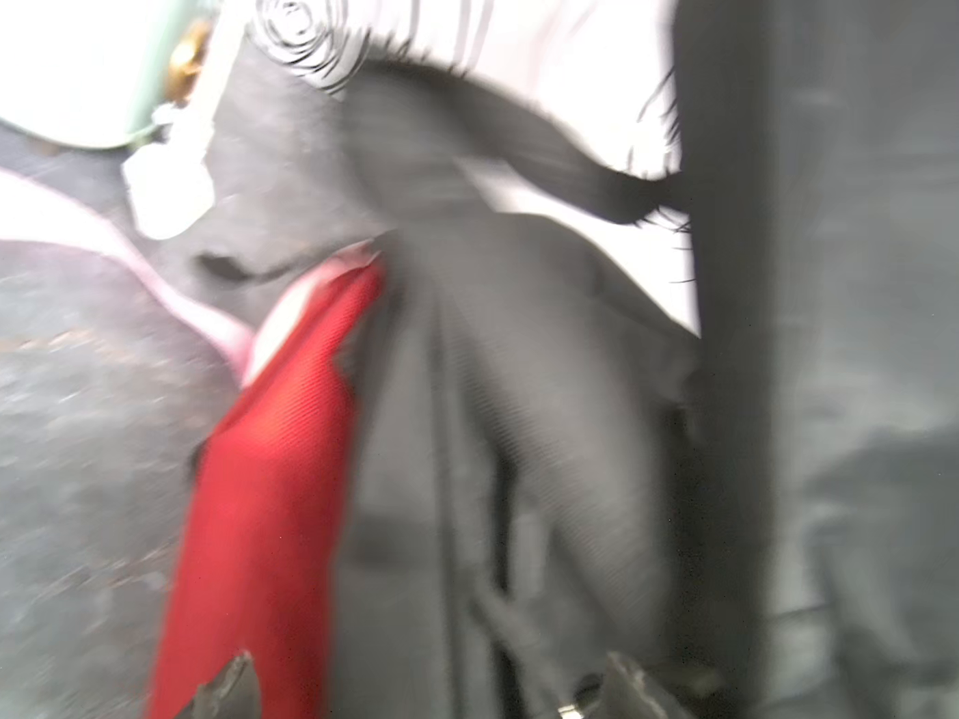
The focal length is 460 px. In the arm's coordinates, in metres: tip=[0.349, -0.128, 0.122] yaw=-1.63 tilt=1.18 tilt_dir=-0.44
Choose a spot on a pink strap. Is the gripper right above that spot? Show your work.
Pink strap: pixel (0, 212)
Going straight down, the gripper lands at: (217, 695)
Gap right in the image ≈ -0.122 m
Gap up in the image ≈ 0.153 m
Image right, in the arm's axes = (cos(yaw), sin(yaw)) = (cos(-1.63), sin(-1.63)) = (-0.059, -0.998)
Image up, in the arm's axes = (-sin(yaw), cos(yaw)) = (0.998, -0.059)
Move = gap right × image right + gap up × image up = -0.122 × (-0.059, -0.998) + 0.153 × (0.998, -0.059) = (0.160, 0.113) m
New position = tip + move = (0.349, -0.128) + (0.160, 0.113) = (0.509, -0.015) m
Length of the move = √(0.160² + 0.113²) = 0.196 m
Lined up (within 0.02 m)? 0.196 ≥ 0.02, so no
